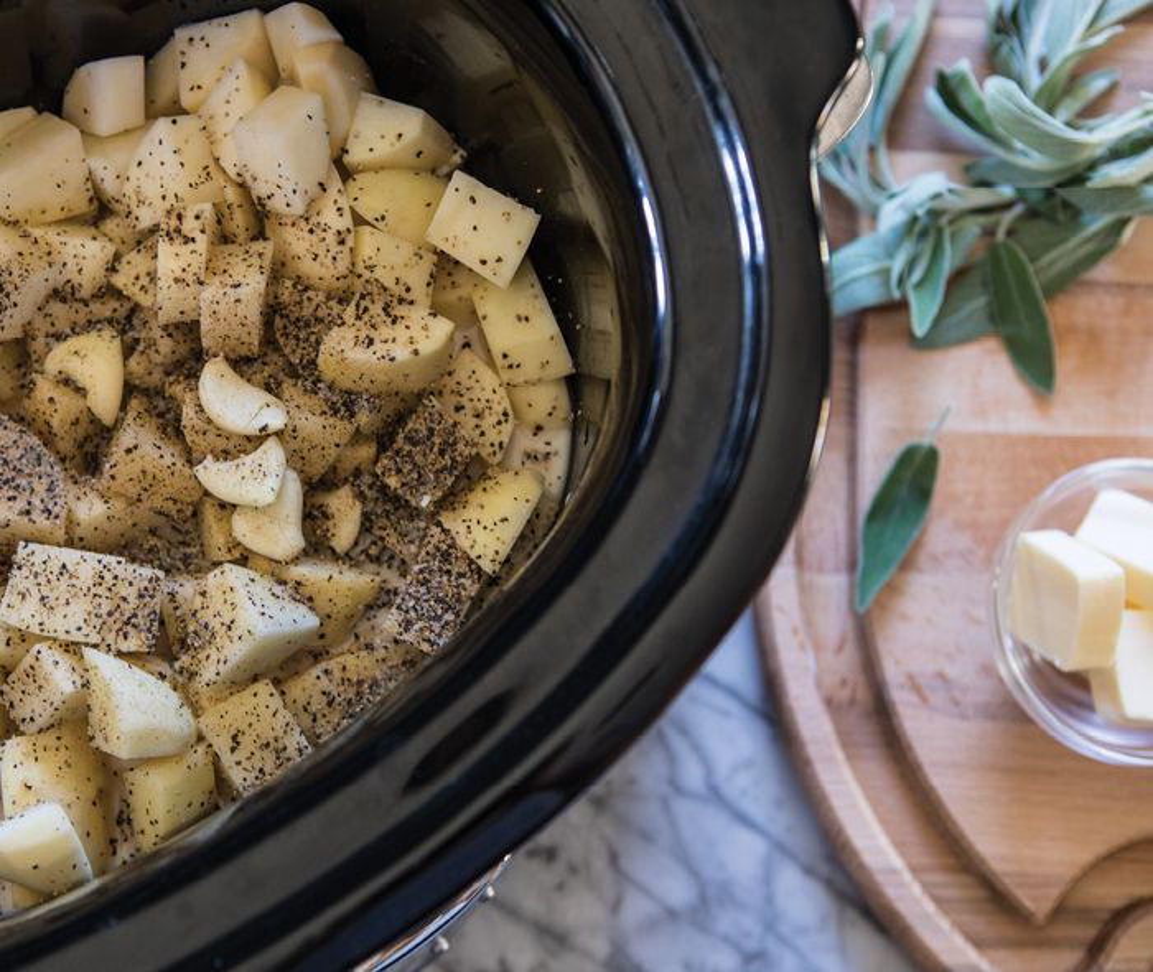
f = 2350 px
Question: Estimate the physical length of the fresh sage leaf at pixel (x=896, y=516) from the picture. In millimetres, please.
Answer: 48 mm

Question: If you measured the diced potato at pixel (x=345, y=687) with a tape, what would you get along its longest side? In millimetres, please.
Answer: 26 mm

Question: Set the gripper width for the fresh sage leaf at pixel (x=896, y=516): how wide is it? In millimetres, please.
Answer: 13 mm

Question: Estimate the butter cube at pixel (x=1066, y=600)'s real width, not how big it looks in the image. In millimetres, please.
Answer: 27 mm

